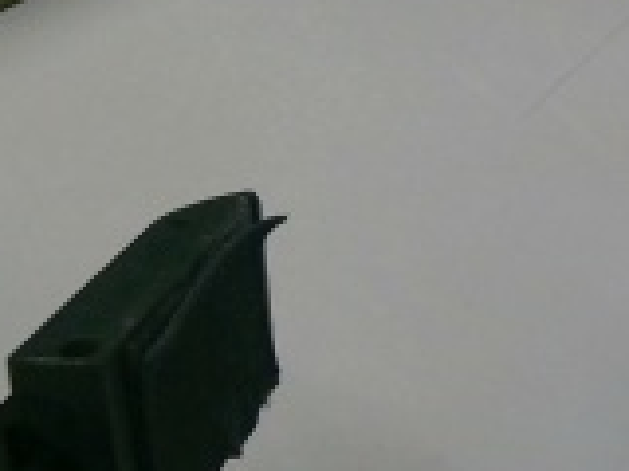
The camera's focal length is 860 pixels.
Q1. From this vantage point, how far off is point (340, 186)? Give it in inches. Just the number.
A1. 10.1

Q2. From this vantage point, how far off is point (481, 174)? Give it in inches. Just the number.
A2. 9.7

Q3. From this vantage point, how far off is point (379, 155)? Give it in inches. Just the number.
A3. 10.4

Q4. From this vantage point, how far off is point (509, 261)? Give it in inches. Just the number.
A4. 8.5

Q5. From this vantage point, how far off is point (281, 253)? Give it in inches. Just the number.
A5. 9.3

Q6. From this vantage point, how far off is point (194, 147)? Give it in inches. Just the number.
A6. 11.3

